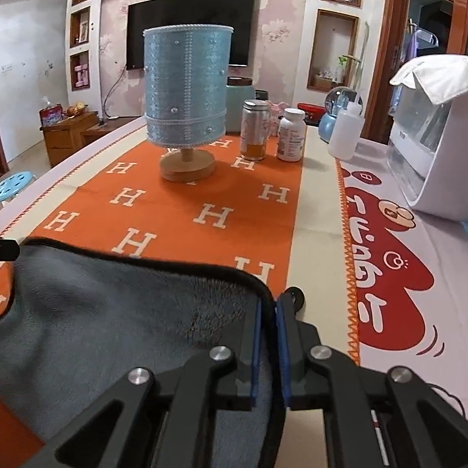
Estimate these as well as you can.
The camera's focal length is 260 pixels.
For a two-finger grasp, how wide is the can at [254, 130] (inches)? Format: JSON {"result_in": 2.1}
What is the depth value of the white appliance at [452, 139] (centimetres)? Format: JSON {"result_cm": 31.0}
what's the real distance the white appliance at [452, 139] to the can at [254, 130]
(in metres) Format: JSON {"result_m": 0.346}
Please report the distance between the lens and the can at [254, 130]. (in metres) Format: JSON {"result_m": 0.465}
